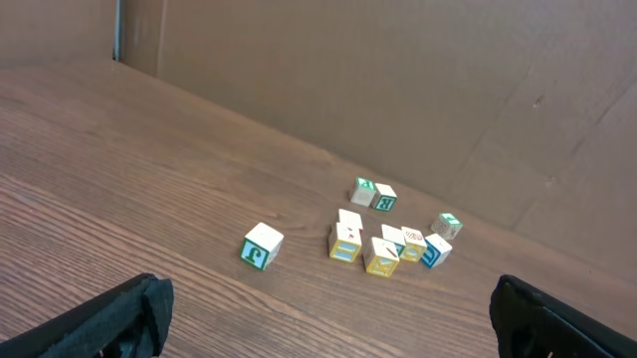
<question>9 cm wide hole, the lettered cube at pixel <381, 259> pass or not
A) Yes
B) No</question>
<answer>A</answer>
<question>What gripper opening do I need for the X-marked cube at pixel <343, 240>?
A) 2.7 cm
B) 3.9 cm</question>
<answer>B</answer>
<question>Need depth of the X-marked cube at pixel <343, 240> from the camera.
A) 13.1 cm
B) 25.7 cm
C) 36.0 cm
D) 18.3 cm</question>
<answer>C</answer>
